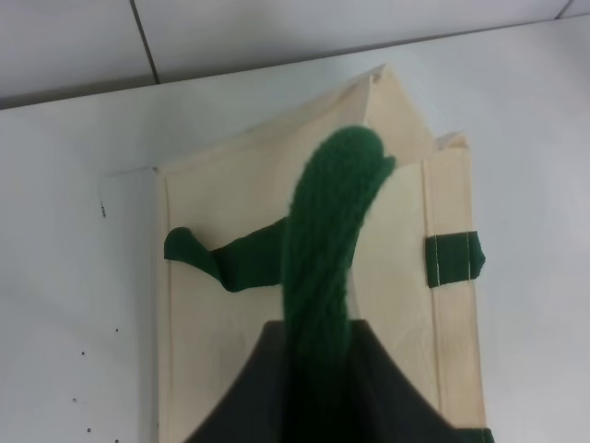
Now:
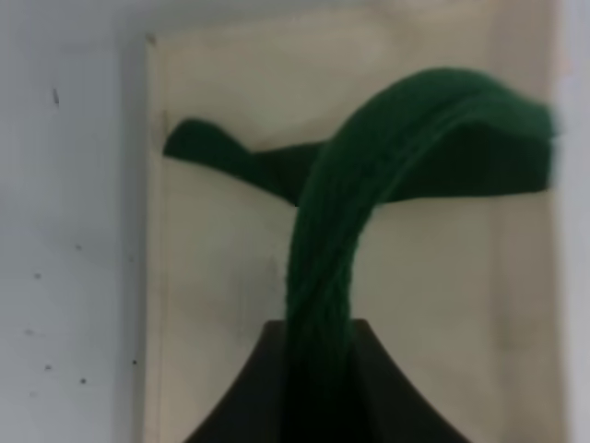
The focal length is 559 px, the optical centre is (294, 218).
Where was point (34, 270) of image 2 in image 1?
[79, 346]
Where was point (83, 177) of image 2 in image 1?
[122, 271]
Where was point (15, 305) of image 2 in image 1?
[61, 375]
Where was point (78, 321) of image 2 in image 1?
[112, 388]
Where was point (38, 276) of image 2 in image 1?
[82, 350]
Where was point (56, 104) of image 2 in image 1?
[104, 215]
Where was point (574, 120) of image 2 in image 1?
[504, 227]
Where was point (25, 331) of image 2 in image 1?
[68, 396]
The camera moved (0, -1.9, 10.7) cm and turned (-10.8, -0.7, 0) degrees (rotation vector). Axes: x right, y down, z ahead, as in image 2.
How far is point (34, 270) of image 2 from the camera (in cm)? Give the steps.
In image 1: (79, 346)
Lens distortion: small
Corrected for the turn = (79, 346) rotated by (10.8, 0.7, 0) degrees = (92, 238)
Parallax in x = 92 - 34 = 58 px
Pixels from centre = 92 - 294 = -202 px
Depth = (focal length * move right - pixels from centre * move ahead) / parallax = (559 * 0 - (-202) * 10.7) / 58 = (0 - (-2161.4)) / 58 = 2161.4 / 58 = 37.3 cm
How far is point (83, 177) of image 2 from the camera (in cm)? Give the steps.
In image 1: (122, 271)
Lens distortion: small
Corrected for the turn = (122, 271) rotated by (10.8, 0.7, 0) degrees = (129, 165)
Parallax in x = 129 - 83 = 46 px
Pixels from centre = 129 - 294 = -165 px
Depth = (focal length * move right - pixels from centre * move ahead) / parallax = (559 * 0 - (-165) * 10.7) / 46 = (0 - (-1765.5)) / 46 = 1765.5 / 46 = 38.4 cm
